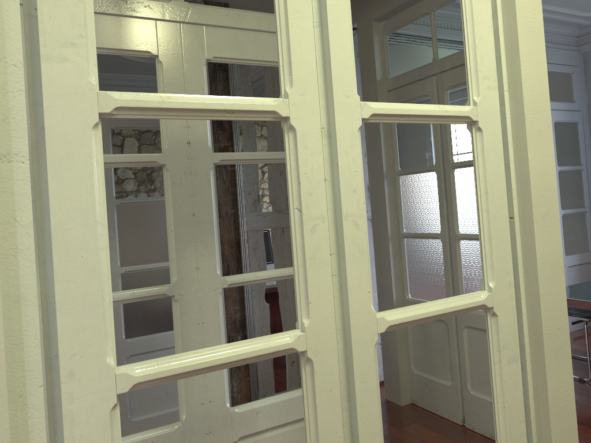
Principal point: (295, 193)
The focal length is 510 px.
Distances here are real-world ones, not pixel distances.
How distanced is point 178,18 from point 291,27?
906 millimetres

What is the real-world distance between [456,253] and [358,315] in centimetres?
226

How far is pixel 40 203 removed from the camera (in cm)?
77

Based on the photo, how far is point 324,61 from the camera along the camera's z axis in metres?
1.03

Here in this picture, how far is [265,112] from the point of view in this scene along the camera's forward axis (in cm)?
94

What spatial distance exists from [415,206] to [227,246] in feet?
4.20

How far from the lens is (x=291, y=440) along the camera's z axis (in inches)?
74.1

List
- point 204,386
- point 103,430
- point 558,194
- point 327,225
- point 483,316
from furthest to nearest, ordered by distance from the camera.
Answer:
1. point 558,194
2. point 483,316
3. point 204,386
4. point 327,225
5. point 103,430

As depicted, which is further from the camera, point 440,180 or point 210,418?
point 440,180

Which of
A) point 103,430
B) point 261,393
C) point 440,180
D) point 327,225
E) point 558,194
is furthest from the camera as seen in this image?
point 558,194

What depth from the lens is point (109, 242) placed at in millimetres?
3037

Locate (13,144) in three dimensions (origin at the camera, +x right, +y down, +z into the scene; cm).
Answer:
(-41, -7, 74)

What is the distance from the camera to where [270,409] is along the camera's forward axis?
72.3 inches

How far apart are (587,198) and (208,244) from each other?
4.76 metres

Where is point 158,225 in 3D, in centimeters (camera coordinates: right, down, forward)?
(-86, 20, 319)

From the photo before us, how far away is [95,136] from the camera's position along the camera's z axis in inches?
31.5

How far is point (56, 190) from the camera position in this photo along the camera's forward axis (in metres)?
0.76

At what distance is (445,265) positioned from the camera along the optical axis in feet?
10.5

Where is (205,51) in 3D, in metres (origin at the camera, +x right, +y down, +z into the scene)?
(-0.32, -0.50, 1.79)

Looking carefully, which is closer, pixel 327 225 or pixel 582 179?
pixel 327 225

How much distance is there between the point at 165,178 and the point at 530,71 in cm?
114

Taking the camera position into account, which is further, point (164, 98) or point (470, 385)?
point (470, 385)

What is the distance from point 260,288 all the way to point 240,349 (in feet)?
8.68
